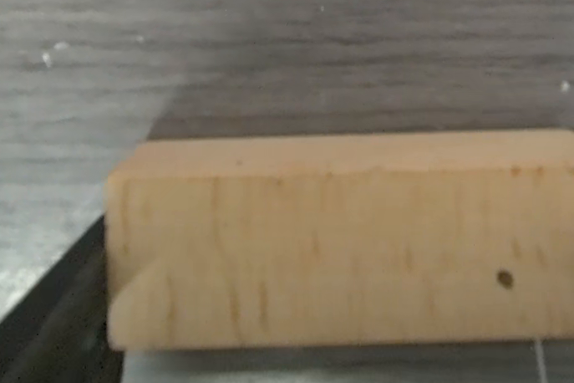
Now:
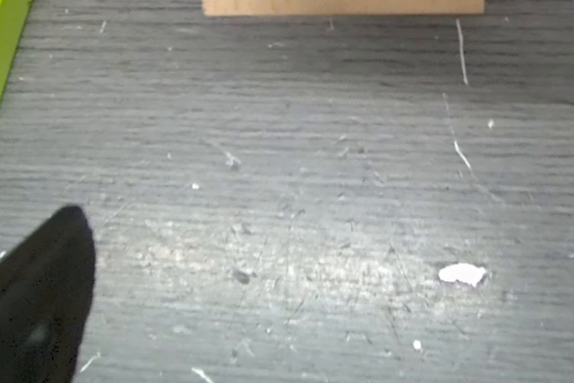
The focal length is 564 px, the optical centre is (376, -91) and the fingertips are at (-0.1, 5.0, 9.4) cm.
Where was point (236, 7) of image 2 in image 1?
[171, 334]
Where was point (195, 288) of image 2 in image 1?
out of view
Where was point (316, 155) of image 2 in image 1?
out of view
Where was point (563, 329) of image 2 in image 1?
out of view
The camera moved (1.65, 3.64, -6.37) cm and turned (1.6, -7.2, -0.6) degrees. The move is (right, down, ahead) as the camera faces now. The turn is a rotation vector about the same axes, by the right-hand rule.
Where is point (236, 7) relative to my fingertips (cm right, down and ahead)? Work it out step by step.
Same point in image 1: (171, 334)
Lens distortion: small
Without the rotation = (171, 334) rotated by (-1.6, 7.2, 0.6) degrees = (240, 341)
Parallax in y = 341 - 7 = 334 px
Pixels from centre = 341 - (-91) = 432 px
Depth = (focal length × move down - pixels from centre × move ahead) / parallax = (564 × 3.64 - 432 × (-6.37)) / 334 = (2052.96 - (-2751.84)) / 334 = 4804.8 / 334 = 14.4 cm
Right of the camera ≈ -3.6 cm
Down from the camera ≈ 2.3 cm
Offset = (right, down, depth) - fingertips = (-3.6, 2.3, 14.4) - (-0.1, 5.0, 9.4) = (-3.5, -2.7, 5.0) cm
Between the fingers? no
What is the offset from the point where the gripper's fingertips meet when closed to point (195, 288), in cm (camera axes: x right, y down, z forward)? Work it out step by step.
Same point in image 1: out of view, so can't triangulate
Depth ≈ 16.3 cm
Right of the camera ≈ -5.2 cm
Down from the camera ≈ 10.3 cm
Offset = (right, down, depth) - fingertips = (-5.2, 10.3, 16.3) - (-0.1, 5.0, 9.4) = (-5.1, 5.3, 6.9) cm
Between the fingers? no
